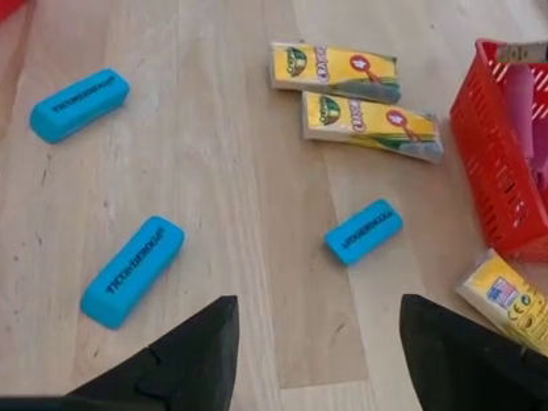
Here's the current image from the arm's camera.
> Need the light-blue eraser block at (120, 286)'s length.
6.0 cm
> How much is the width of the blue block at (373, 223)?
2.2 cm
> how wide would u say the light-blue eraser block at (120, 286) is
2.3 cm
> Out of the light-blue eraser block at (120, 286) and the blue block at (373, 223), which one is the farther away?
The blue block
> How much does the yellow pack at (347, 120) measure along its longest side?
9.4 cm
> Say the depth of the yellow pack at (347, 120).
27.4 cm
